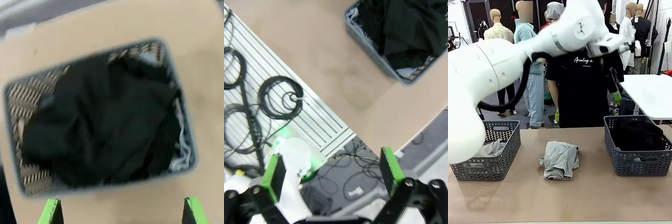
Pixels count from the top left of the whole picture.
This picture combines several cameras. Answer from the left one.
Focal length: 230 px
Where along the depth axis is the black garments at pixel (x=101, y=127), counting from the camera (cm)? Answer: roughly 32.0 cm
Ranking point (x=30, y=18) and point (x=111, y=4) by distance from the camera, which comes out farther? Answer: point (x=30, y=18)
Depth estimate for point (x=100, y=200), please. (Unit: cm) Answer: roughly 46.2 cm
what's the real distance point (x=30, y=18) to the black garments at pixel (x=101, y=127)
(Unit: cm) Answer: roughly 159.8 cm
